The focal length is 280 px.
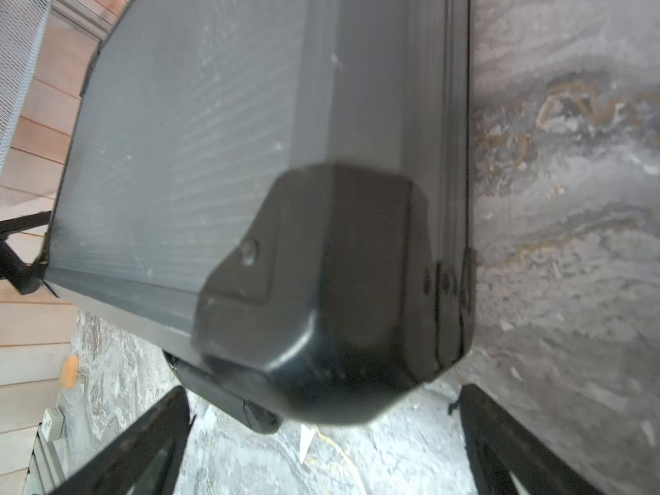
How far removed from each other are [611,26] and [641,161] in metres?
0.054

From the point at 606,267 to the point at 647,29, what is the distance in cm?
8.5

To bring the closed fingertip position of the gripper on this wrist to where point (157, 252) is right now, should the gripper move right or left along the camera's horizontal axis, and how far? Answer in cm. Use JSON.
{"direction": "left", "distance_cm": 6.0}

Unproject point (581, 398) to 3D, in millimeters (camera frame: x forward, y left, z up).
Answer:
(99, -88, -49)

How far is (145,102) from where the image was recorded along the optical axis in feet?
0.458

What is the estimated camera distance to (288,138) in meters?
0.065

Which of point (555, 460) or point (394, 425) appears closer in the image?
point (555, 460)

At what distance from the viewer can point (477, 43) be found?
0.141 meters

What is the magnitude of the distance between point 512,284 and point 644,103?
75 millimetres

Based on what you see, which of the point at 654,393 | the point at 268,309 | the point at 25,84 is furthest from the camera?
the point at 25,84

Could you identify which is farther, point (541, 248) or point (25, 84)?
point (25, 84)

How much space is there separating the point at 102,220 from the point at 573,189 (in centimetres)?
22.0

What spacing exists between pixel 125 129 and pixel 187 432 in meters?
0.150

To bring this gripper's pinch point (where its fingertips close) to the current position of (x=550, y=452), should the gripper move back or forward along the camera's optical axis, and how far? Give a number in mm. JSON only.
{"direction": "back", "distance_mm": 30}

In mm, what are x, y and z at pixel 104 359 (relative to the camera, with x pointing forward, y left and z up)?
(390, 320, -147)

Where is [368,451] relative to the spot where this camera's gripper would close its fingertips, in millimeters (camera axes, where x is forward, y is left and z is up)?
(46, -20, -47)

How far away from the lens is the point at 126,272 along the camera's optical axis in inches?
4.41

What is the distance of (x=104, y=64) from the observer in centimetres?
22.4

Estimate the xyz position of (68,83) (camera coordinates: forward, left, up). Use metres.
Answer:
(0.504, 0.485, 0.284)

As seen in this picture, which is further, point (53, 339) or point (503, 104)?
point (53, 339)

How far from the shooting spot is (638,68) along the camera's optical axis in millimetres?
103

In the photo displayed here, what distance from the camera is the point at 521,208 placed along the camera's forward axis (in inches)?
4.66

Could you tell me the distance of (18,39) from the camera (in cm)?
41.6

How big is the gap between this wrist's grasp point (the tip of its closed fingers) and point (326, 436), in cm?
8.0

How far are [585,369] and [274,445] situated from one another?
16.9cm

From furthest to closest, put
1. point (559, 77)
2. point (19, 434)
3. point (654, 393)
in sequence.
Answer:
point (19, 434) → point (559, 77) → point (654, 393)

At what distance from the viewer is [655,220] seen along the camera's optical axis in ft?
0.311
